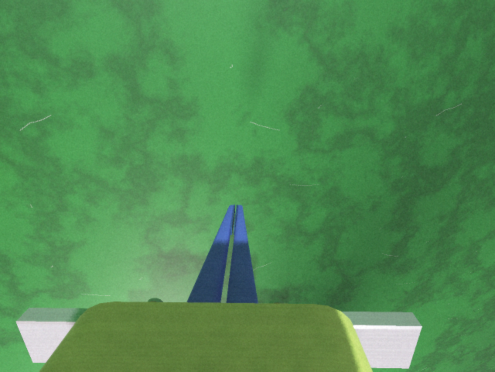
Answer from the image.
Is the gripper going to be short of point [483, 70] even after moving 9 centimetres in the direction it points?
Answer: no
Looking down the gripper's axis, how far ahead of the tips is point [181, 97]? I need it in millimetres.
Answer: 16 millimetres
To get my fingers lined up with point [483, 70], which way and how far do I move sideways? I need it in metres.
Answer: right by 0.17 metres
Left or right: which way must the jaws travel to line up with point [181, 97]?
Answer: left
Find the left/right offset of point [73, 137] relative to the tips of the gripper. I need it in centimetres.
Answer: left by 10 centimetres
